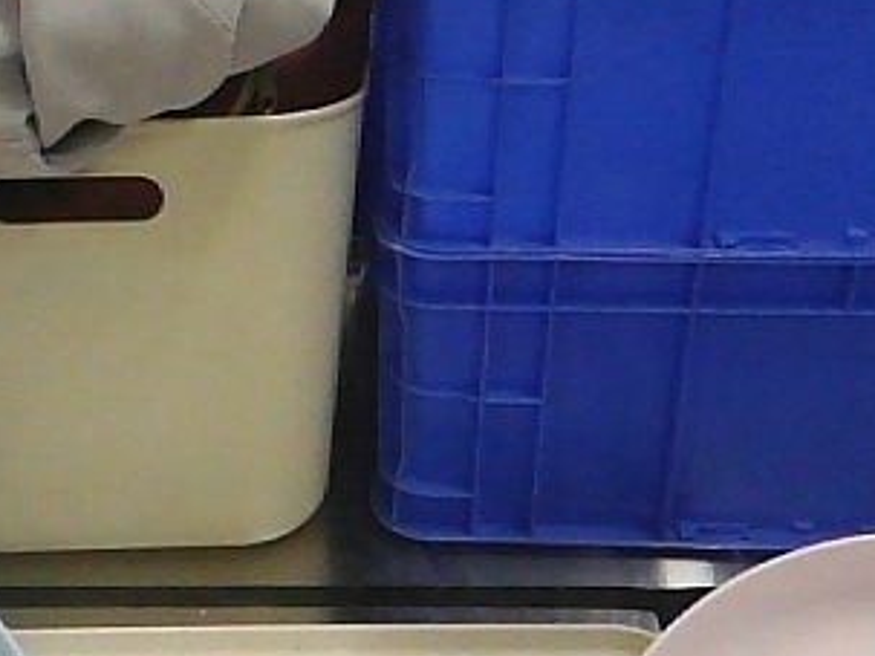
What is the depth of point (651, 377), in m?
0.667
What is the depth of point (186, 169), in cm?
60.8
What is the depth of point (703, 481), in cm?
69.5
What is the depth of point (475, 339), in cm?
66.4
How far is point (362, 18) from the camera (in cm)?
63.5
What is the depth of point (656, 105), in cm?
60.9
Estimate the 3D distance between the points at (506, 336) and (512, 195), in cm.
7.2
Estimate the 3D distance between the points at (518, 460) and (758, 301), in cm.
13.6
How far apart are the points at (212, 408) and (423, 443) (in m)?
0.107
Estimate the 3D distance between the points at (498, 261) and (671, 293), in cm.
8.1
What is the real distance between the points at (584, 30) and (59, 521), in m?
0.334
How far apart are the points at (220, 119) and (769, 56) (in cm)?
23.5
